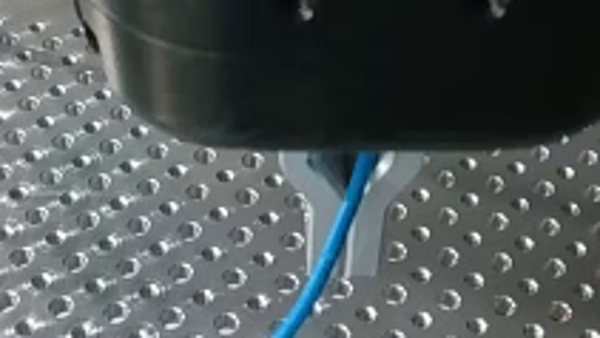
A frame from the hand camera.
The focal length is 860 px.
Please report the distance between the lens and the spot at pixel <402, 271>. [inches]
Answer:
12.9 inches.
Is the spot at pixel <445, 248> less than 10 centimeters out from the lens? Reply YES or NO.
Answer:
NO.
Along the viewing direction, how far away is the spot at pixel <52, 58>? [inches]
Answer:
15.6 inches.
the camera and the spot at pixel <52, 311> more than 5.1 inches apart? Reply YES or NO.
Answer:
YES.
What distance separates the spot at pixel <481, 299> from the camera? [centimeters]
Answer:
32.1 centimeters.
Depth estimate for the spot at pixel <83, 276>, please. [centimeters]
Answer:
31.7 centimeters.
